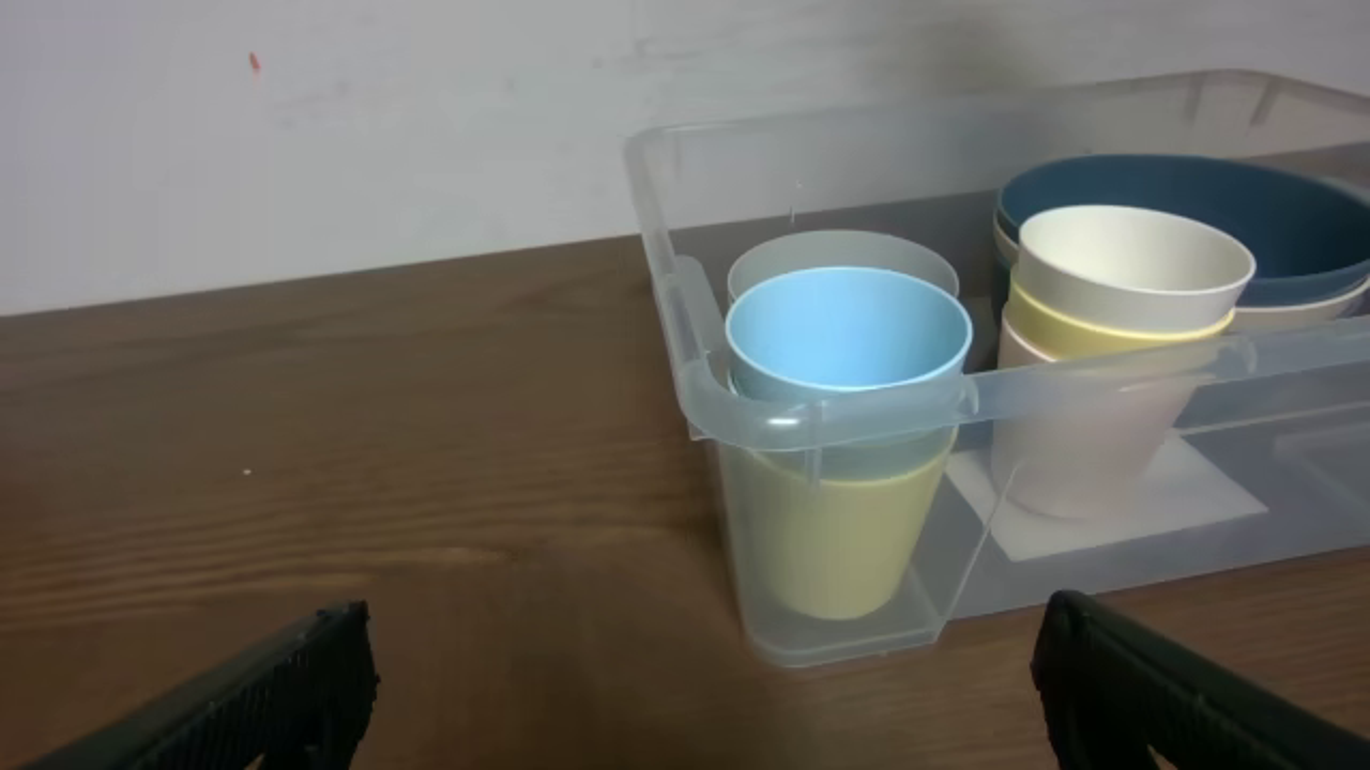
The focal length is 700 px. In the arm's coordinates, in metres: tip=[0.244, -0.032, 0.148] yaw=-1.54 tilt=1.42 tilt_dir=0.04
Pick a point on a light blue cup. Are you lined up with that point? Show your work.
Light blue cup: pixel (840, 330)
Where the gripper would land, going straight down: below the image
Error right in the image ≈ 0.053 m
Error up in the image ≈ 0.163 m
Image right, in the arm's axes = (cos(yaw), sin(yaw)) = (cos(-1.54), sin(-1.54)) = (0.031, -1.000)
Image up, in the arm's axes = (-sin(yaw), cos(yaw)) = (1.000, 0.031)
Move = error right * image right + error up * image up = 0.053 * (0.031, -1.000) + 0.163 * (1.000, 0.031) = (0.165, -0.048) m
New position = tip + move = (0.244, -0.032) + (0.165, -0.048) = (0.409, -0.080) m
Length of the move = sqrt(0.165^2 + (-0.048)^2) = 0.172 m
Lined up (within 0.02 m)? 0.172 >= 0.02, so no
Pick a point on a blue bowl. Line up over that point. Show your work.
Blue bowl: pixel (1296, 221)
Where the gripper would land, going straight down: below the image
Error right in the image ≈ 0.311 m
Error up in the image ≈ 0.285 m
Image right, in the arm's axes = (cos(yaw), sin(yaw)) = (cos(-1.54), sin(-1.54)) = (0.031, -1.000)
Image up, in the arm's axes = (-sin(yaw), cos(yaw)) = (1.000, 0.031)
Move = error right * image right + error up * image up = 0.311 * (0.031, -1.000) + 0.285 * (1.000, 0.031) = (0.295, -0.302) m
New position = tip + move = (0.244, -0.032) + (0.295, -0.302) = (0.539, -0.334) m
Length of the move = sqrt(0.295^2 + (-0.302)^2) = 0.422 m
Lined up before moving (within 0.02 m)? 0.422 >= 0.02, so no
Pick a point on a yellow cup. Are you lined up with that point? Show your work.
Yellow cup: pixel (1067, 339)
Where the gripper would land, going straight down: below the image
Error right in the image ≈ 0.136 m
Error up in the image ≈ 0.160 m
Image right, in the arm's axes = (cos(yaw), sin(yaw)) = (cos(-1.54), sin(-1.54)) = (0.031, -1.000)
Image up, in the arm's axes = (-sin(yaw), cos(yaw)) = (1.000, 0.031)
Move = error right * image right + error up * image up = 0.136 * (0.031, -1.000) + 0.160 * (1.000, 0.031) = (0.164, -0.131) m
New position = tip + move = (0.244, -0.032) + (0.164, -0.131) = (0.408, -0.163) m
Length of the move = sqrt(0.164^2 + (-0.131)^2) = 0.210 m
Lined up (within 0.02 m)? 0.210 >= 0.02, so no
